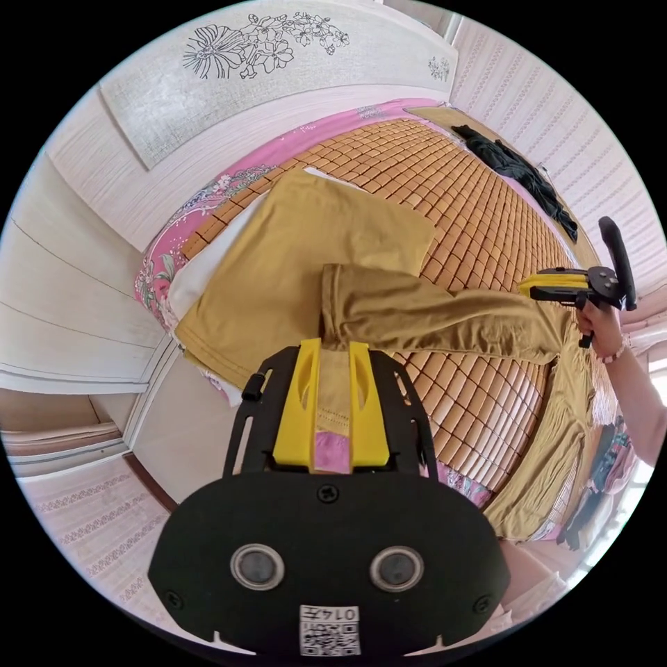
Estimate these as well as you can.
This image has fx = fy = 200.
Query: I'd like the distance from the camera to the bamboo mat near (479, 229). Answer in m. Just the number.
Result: 0.368
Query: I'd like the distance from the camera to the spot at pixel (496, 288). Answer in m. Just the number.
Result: 0.341
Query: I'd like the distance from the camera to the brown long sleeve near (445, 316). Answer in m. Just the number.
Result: 0.297
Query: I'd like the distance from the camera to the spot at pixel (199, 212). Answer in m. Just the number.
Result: 0.310
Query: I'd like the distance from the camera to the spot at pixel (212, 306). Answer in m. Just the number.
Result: 0.246
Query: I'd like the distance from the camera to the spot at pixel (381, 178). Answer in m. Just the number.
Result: 0.356
